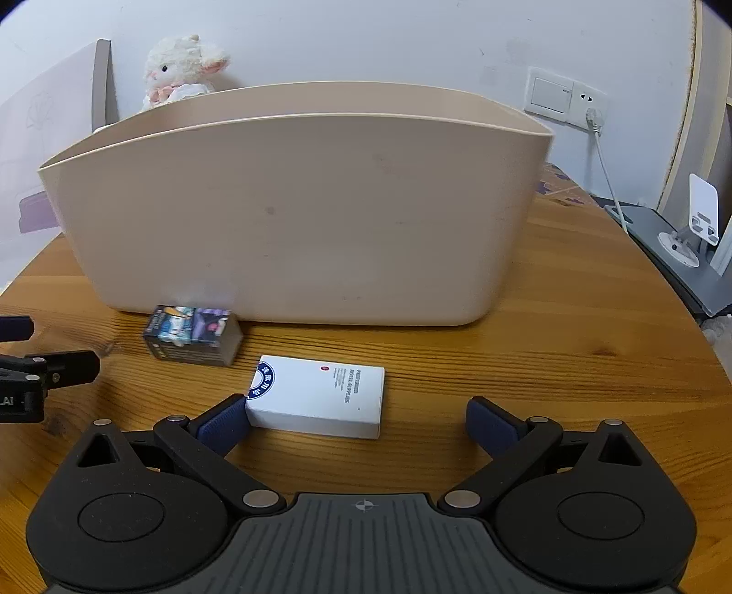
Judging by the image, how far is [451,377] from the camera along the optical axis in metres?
0.172

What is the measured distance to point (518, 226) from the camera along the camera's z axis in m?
0.143

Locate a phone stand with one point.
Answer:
(700, 215)

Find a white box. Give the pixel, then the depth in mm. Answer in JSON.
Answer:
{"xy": [320, 402], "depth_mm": 140}

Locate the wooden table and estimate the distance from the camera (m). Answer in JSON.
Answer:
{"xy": [503, 366], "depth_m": 0.178}

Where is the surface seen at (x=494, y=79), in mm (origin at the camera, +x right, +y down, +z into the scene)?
(222, -407, 438)

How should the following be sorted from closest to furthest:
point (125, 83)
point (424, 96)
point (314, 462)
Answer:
point (314, 462) → point (424, 96) → point (125, 83)

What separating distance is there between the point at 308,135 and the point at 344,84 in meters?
0.206

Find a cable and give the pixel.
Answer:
(605, 166)

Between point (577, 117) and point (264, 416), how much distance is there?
0.673 metres

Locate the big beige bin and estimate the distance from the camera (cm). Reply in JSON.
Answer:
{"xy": [293, 206], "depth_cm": 12.7}

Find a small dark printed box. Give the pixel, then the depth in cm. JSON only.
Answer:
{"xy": [192, 336], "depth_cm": 15.7}

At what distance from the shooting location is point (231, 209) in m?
0.127

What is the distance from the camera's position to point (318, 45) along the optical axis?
42.1cm

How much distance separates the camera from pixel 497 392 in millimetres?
165

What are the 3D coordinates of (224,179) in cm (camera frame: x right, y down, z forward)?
(-5.3, -5.5, 11.7)

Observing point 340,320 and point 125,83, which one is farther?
point 125,83

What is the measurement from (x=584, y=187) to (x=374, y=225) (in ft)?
2.119

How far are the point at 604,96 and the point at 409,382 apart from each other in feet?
2.165

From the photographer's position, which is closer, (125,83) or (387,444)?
(387,444)

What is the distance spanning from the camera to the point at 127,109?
0.471 meters

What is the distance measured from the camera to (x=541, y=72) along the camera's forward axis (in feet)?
1.344

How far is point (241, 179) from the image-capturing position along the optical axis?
0.117 meters
